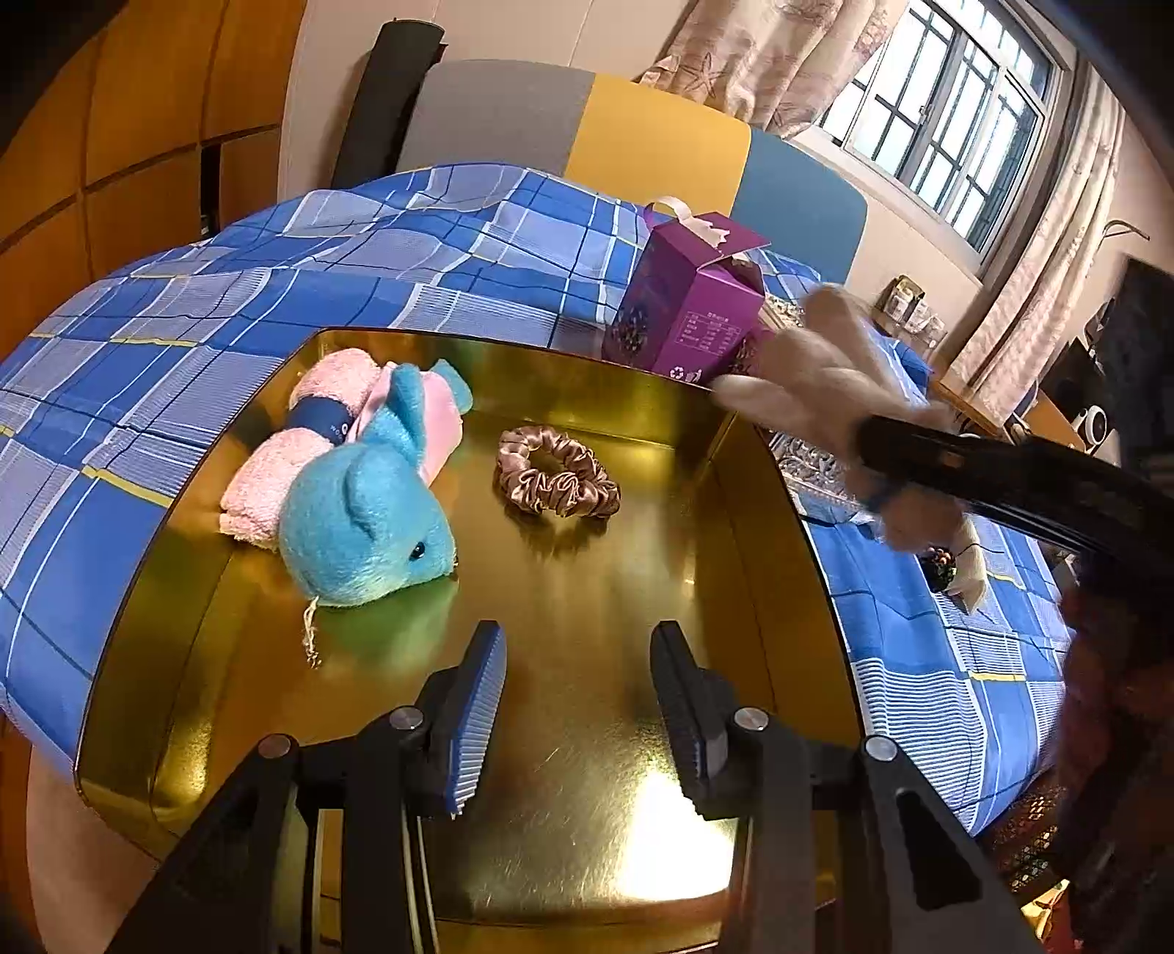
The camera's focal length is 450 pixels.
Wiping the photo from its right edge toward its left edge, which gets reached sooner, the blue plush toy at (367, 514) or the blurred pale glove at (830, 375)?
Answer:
The blurred pale glove
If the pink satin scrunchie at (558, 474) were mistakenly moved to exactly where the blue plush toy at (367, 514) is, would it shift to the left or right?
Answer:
Left
